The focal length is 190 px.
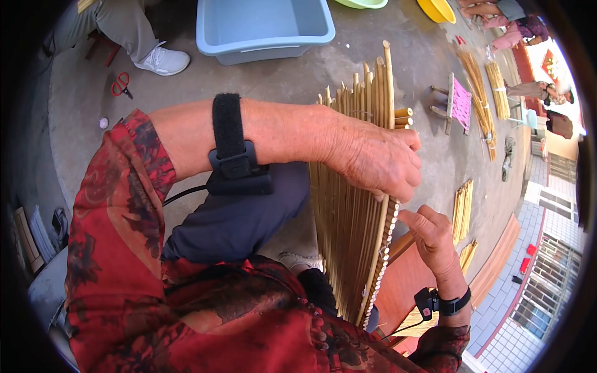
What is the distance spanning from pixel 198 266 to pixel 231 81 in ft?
1.825

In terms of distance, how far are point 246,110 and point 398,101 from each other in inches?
32.36

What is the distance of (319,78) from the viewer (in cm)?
63.1

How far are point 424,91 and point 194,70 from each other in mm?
1051

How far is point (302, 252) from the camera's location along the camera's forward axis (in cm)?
77.0

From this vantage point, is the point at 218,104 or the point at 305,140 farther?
the point at 305,140

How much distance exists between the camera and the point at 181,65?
17.91 inches

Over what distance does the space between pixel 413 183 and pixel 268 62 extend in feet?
2.015

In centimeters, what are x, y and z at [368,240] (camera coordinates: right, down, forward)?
(10.3, 8.2, 26.0)

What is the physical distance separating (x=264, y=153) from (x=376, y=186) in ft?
0.363

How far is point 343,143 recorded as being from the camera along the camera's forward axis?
16.4 cm

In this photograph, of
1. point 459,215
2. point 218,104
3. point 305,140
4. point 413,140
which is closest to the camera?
point 218,104

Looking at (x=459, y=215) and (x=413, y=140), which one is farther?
(x=459, y=215)

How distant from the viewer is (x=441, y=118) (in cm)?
80.6

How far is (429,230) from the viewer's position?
0.200m

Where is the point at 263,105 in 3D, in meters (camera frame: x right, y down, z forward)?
(-0.029, -0.065, 0.146)

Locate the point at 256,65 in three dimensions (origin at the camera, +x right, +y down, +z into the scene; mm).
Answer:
(-147, -410, 554)

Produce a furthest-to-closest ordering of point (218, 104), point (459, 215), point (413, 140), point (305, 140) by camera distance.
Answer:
point (459, 215), point (413, 140), point (305, 140), point (218, 104)

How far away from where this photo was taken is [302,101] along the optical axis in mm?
638

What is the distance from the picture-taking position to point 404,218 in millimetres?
227

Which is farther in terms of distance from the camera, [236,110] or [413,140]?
[413,140]

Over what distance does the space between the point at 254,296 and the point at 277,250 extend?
1.965 feet

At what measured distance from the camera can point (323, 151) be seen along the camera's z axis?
164 millimetres
